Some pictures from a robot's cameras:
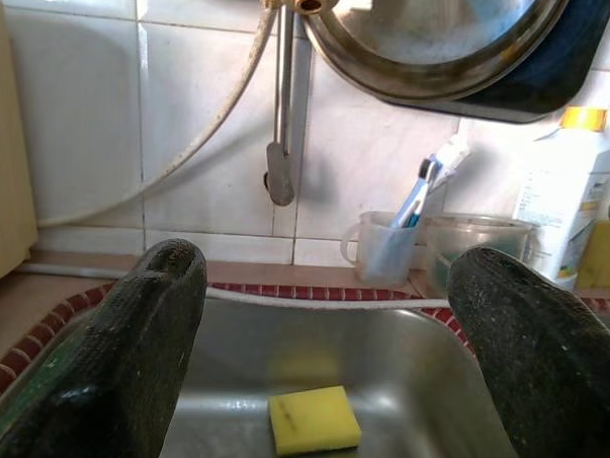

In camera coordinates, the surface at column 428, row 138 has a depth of 50.1 centimetres.
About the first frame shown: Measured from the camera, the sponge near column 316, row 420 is 45.3 centimetres away.
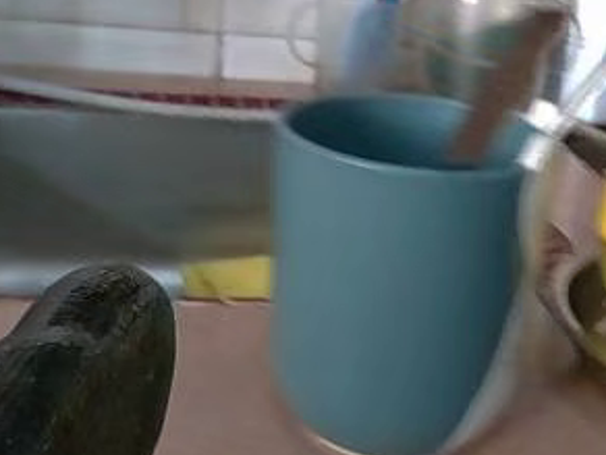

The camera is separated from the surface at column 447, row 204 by 20.4 centimetres.
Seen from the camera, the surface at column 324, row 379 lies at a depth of 23.4 centimetres.
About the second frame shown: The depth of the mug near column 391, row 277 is 21.3 centimetres.
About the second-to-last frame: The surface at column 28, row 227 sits 44.1 centimetres from the camera.
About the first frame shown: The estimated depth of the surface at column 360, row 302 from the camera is 45.7 centimetres.
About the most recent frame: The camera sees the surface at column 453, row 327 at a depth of 21.8 centimetres.
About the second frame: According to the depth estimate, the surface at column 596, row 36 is 62.6 centimetres from the camera.
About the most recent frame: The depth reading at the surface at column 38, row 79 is 66.0 centimetres.
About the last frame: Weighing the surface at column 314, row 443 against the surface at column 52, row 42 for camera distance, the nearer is the surface at column 314, row 443.
